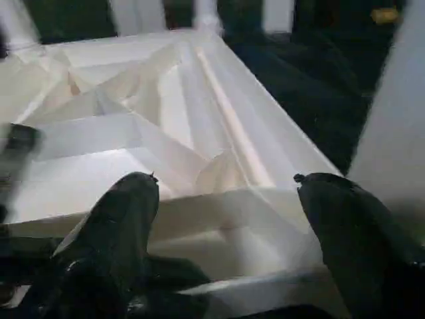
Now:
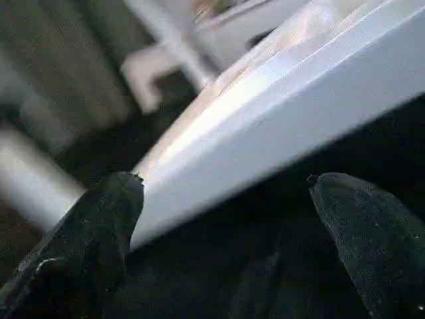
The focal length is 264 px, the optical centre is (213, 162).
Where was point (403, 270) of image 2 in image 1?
on the gripper
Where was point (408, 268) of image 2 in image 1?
on the gripper
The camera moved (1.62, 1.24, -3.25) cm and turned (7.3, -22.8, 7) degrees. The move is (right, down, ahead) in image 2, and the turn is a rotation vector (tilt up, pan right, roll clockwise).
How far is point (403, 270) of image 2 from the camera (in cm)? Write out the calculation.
In image 1: it moves with the camera, so can't triangulate
Depth ≈ 5.7 cm
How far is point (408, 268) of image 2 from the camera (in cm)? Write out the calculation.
In image 1: it moves with the camera, so can't triangulate
Depth ≈ 5.7 cm
